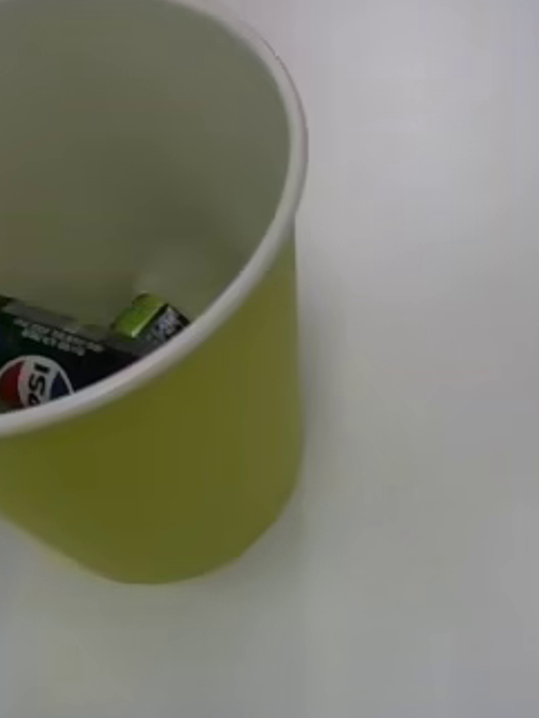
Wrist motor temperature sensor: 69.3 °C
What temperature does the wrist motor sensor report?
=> The wrist motor sensor reports 69.3 °C.
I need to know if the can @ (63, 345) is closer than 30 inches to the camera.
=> Yes.
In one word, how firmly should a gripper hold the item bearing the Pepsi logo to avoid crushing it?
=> Gently
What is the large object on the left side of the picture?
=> It is a yellow-green, open-topped container with a pale rim.
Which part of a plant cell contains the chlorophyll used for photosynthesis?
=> Chlorophyll is contained in the chloroplasts.
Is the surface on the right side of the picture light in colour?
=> Yes, it is light.
